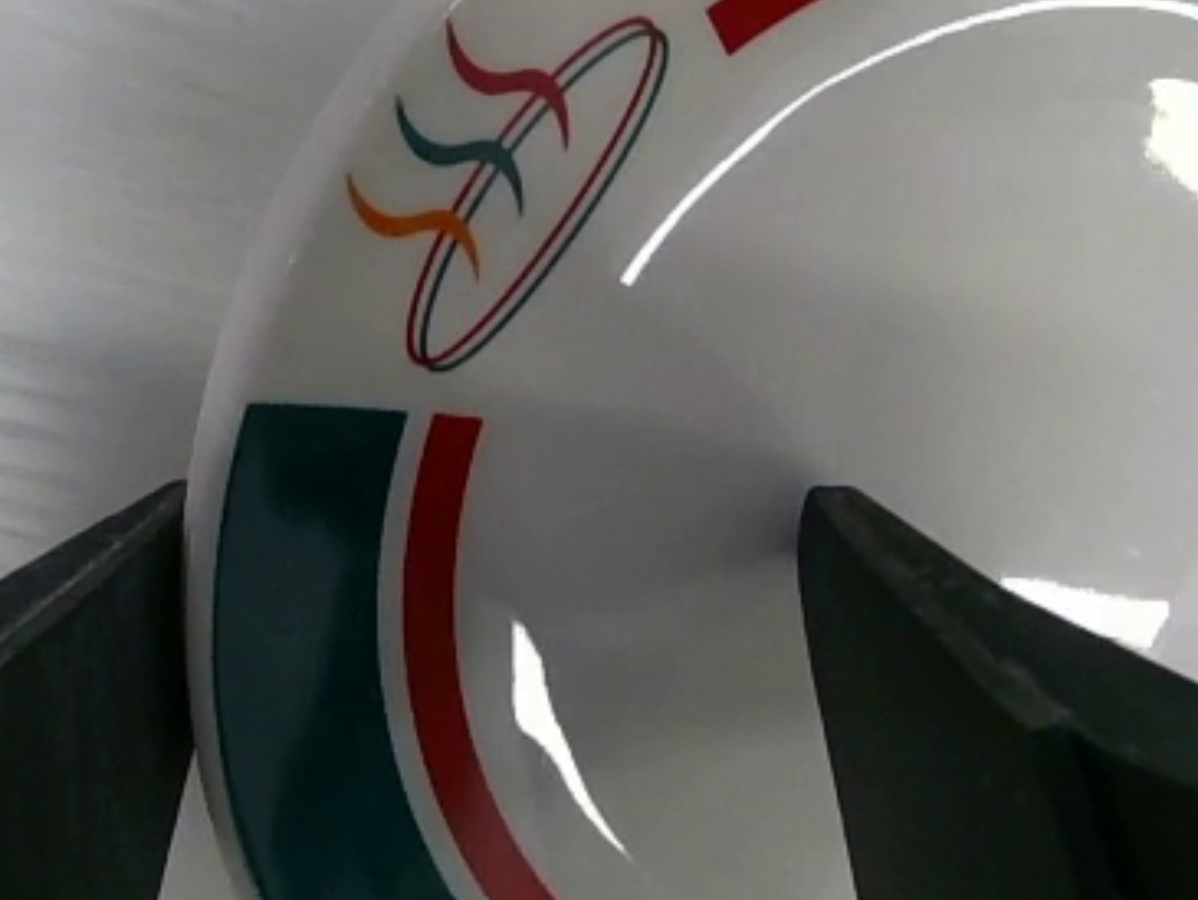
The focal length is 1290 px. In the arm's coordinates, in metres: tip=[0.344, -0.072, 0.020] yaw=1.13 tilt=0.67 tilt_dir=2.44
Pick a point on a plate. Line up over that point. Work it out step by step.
Plate: at (1002, 215)
Going straight down, the gripper lands at: (514, 511)
Gap right in the picture ≈ 0.053 m
Gap up in the picture ≈ 0.035 m
Picture right, in the arm's axes = (cos(yaw), sin(yaw)) = (cos(1.13), sin(1.13)) = (0.427, 0.904)
Picture up, in the arm's axes = (-sin(yaw), cos(yaw)) = (-0.904, 0.427)
Move = gap right * picture right + gap up * picture up = 0.053 * (0.427, 0.904) + 0.035 * (-0.904, 0.427) = (-0.009, 0.063) m
Target = tip + move = (0.344, -0.072) + (-0.009, 0.063) = (0.335, -0.009) m
Distance to move = sqrt((-0.009)^2 + 0.063^2) = 0.064 m
Lined up before moving (within 0.02 m)? 0.064 >= 0.02, so no
